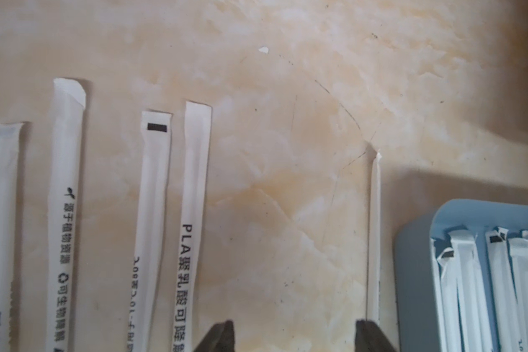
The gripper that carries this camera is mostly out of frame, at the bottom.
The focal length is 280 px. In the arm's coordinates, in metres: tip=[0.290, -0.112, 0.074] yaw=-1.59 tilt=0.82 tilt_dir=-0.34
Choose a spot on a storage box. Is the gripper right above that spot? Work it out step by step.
Storage box: pixel (415, 276)
Where the gripper would land: (253, 312)
Gap right in the picture: about 0.090 m
Gap up in the picture: about 0.017 m
Picture right, in the arm's axes = (cos(yaw), sin(yaw)) = (cos(-1.59), sin(-1.59)) = (-0.019, -1.000)
Picture up, in the arm's axes = (-sin(yaw), cos(yaw)) = (1.000, -0.019)
Move = gap right * picture right + gap up * picture up = 0.090 * (-0.019, -1.000) + 0.017 * (1.000, -0.019) = (0.015, -0.090) m
New position = tip + move = (0.290, -0.112) + (0.015, -0.090) = (0.305, -0.202) m
Length of the move = sqrt(0.015^2 + (-0.090)^2) = 0.091 m
Lined up (within 0.02 m)? 0.091 >= 0.02, so no
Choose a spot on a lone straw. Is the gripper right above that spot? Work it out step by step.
Lone straw: pixel (374, 233)
Where the gripper would land: (253, 312)
Gap right in the picture: about 0.080 m
Gap up in the picture: about 0.042 m
Picture right, in the arm's axes = (cos(yaw), sin(yaw)) = (cos(-1.59), sin(-1.59)) = (-0.019, -1.000)
Picture up, in the arm's axes = (-sin(yaw), cos(yaw)) = (1.000, -0.019)
Move = gap right * picture right + gap up * picture up = 0.080 * (-0.019, -1.000) + 0.042 * (1.000, -0.019) = (0.040, -0.081) m
New position = tip + move = (0.290, -0.112) + (0.040, -0.081) = (0.330, -0.193) m
Length of the move = sqrt(0.040^2 + (-0.081)^2) = 0.090 m
Lined up (within 0.02 m)? 0.090 >= 0.02, so no
